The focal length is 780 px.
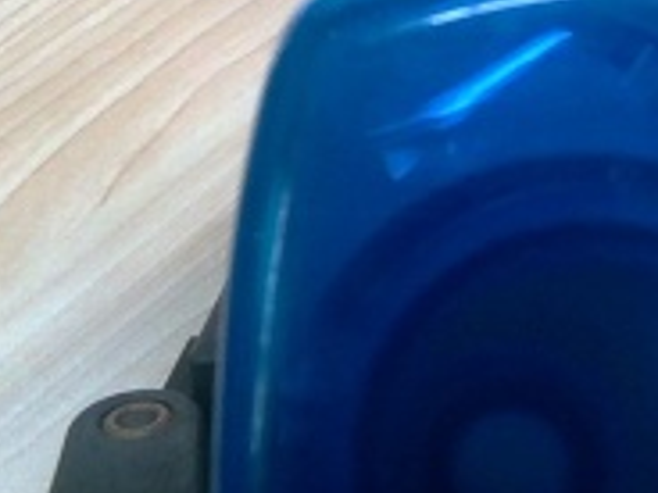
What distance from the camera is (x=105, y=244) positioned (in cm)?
22.1

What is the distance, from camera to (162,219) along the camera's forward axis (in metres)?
0.221

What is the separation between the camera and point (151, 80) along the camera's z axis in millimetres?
235

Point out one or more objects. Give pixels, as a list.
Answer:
- blue-capped container (627, 323)

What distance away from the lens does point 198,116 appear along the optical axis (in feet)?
0.756

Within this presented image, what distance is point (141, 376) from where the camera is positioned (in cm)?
20.8

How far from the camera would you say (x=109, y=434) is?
7.6 centimetres
